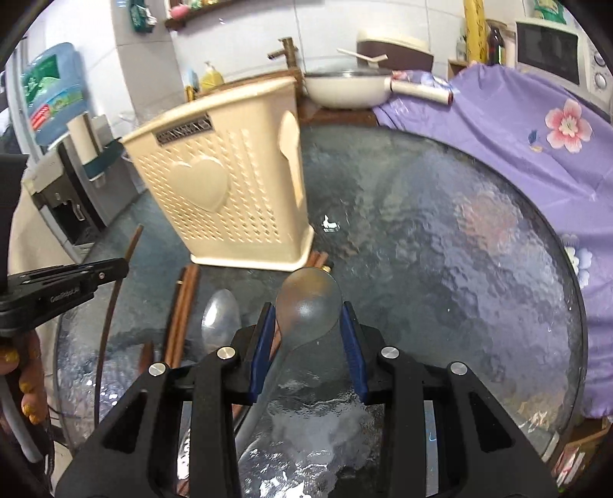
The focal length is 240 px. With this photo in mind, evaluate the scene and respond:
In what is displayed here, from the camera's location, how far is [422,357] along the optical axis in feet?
0.467

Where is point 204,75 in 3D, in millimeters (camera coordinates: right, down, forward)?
(-477, -800, 806)

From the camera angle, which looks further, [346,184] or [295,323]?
[346,184]

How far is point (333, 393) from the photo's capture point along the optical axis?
137mm

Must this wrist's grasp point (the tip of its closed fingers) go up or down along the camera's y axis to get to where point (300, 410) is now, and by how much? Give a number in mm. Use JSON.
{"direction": "down", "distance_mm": 73}

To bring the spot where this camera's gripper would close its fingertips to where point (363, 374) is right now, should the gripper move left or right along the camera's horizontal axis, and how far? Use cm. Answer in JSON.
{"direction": "right", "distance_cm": 1.8}

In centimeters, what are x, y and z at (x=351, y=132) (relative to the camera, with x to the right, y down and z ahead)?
(9.9, -25.3, 47.1)

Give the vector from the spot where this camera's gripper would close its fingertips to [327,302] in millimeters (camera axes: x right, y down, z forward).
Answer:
(11, -6, 1)

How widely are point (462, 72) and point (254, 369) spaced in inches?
43.20

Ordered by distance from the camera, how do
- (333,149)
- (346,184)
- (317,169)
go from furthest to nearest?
(333,149) > (317,169) > (346,184)

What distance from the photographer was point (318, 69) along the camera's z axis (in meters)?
0.594

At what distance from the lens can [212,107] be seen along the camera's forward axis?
118 mm

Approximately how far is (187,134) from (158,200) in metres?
0.085

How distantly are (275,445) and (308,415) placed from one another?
32 millimetres

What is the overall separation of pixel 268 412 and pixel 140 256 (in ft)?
0.888

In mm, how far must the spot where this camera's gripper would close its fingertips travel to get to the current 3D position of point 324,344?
51

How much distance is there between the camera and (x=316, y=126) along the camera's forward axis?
0.539m

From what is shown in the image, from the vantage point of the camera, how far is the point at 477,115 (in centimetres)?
41.7

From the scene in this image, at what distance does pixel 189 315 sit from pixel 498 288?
29.3 centimetres

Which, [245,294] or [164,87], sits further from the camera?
[164,87]

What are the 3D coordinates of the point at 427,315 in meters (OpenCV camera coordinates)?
(0.097, 0.054, 0.166)

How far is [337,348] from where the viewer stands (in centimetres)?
16.0

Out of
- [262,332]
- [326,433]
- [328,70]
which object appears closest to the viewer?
[262,332]

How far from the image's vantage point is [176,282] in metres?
0.228

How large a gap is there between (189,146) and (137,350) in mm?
194

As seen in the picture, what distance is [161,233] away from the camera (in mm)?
303
